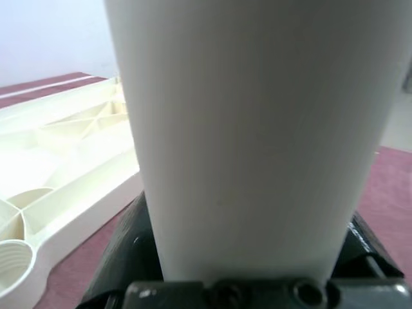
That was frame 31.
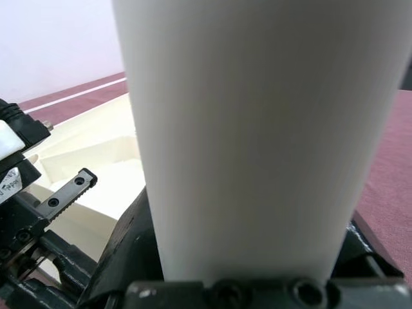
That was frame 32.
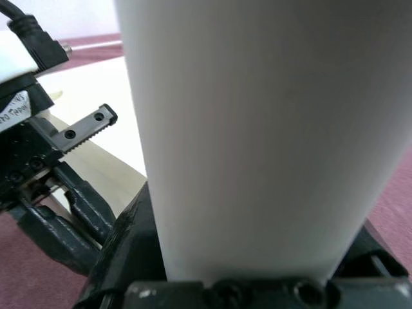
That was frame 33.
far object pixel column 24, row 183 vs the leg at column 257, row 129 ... pixel column 24, row 183
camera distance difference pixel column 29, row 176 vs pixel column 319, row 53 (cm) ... 8.5
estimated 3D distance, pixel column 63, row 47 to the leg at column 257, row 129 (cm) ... 10.7
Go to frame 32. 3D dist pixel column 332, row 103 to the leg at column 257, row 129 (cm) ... 1.4
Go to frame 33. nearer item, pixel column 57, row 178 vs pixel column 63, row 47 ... pixel column 63, row 47
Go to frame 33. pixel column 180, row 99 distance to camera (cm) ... 4.8
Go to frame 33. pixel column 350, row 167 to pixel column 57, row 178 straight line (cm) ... 14.3
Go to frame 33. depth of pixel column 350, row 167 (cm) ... 5.0
